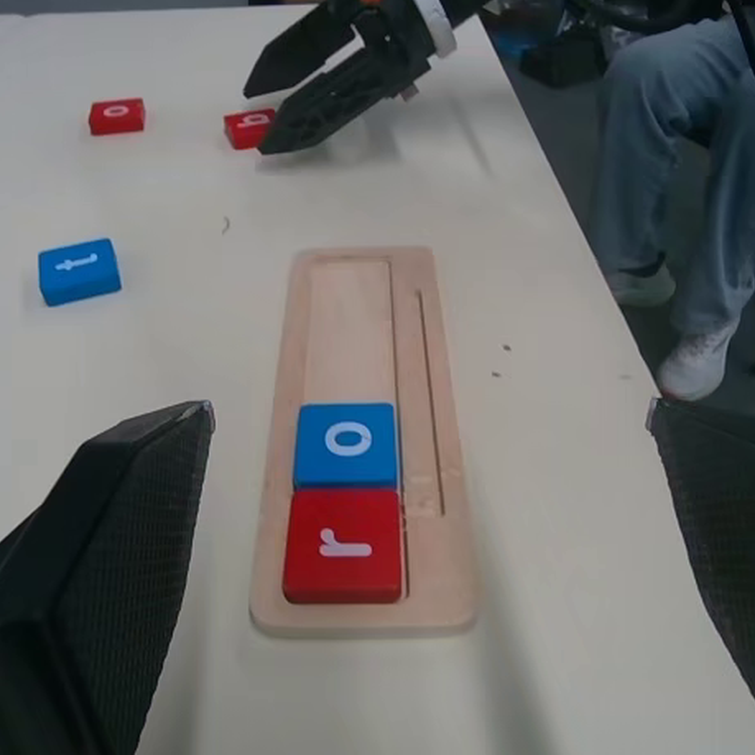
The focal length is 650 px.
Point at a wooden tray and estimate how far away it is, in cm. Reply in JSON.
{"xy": [364, 339], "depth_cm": 24.7}
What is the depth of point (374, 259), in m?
0.285
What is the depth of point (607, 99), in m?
1.037
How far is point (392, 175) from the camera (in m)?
0.346
